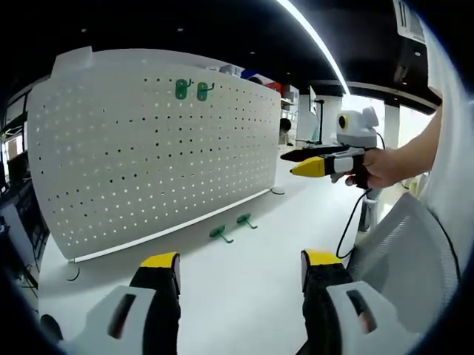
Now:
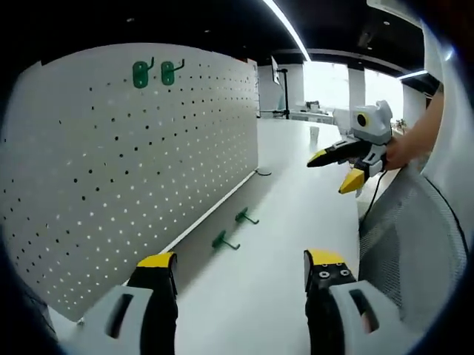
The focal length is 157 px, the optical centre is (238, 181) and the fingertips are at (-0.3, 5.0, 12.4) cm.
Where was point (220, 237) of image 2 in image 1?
[218, 231]
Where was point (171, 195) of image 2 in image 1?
[188, 186]
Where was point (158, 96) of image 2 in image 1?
[192, 108]
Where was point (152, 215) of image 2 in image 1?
[168, 199]
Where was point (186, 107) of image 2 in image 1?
[213, 120]
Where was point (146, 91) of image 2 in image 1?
[183, 102]
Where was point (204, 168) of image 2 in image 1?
[221, 173]
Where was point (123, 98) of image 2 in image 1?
[164, 105]
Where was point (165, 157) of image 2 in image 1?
[190, 155]
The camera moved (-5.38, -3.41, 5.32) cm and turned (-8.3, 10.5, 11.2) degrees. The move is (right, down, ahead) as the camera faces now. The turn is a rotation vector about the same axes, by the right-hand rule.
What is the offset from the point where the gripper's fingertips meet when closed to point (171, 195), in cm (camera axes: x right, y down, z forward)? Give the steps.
In image 1: (188, 186)
Lens distortion: small
Without the rotation = (188, 186) rotated by (8.3, -10.5, -11.2) degrees = (154, 176)
Disparity in y = 176 - 195 = -19 px
Pixels from centre = 176 - 181 = -5 px
Depth = (focal length · move down - pixels from centre · move ahead) / disparity = (157 · (-3.41) - (-5) · 5.32) / (-19) = (-535.37 - (-26.6)) / (-19) = -508.77 / (-19) = 26.8 cm
Right of the camera ≈ -12.3 cm
Down from the camera ≈ 2.6 cm
From the fingertips = (right, down, depth) - fingertips = (-12.3, 2.6, 26.8) - (-0.3, 5.0, 12.4) = (-12.0, -2.4, 14.4) cm
Between the fingers? no
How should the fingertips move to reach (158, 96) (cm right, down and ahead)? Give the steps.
In image 1: (192, 108)
Lens distortion: too large to triangulate
Estimated depth ≈ 19.6 cm
Right of the camera ≈ -12.5 cm
Down from the camera ≈ -13.2 cm
From the fingertips = (right, down, depth) - fingertips = (-12.5, -13.2, 19.6) - (-0.3, 5.0, 12.4) = (-12.2, -18.2, 7.2) cm
Between the fingers? no
